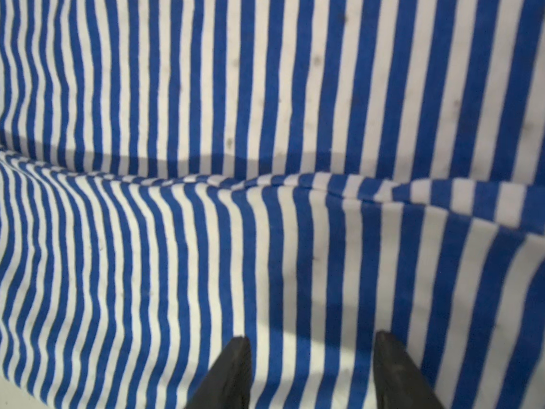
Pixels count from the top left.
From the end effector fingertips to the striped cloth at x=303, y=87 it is 7cm.
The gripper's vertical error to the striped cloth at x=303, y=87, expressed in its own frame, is 6cm up.
